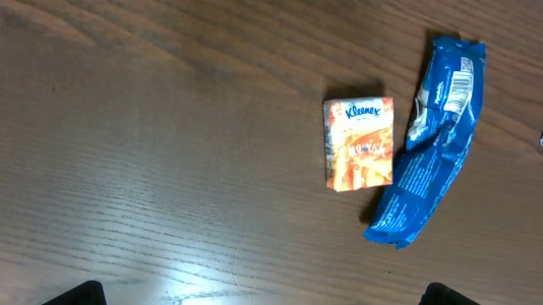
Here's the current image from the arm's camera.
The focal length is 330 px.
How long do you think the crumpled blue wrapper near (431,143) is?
The estimated length of the crumpled blue wrapper near (431,143) is 19.2 cm.

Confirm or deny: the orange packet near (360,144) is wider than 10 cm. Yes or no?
No.

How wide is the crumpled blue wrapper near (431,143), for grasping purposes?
Edge to edge, the crumpled blue wrapper near (431,143) spans 5.3 cm.

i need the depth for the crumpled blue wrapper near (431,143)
The image puts the crumpled blue wrapper near (431,143) at a depth of 28.3 cm.

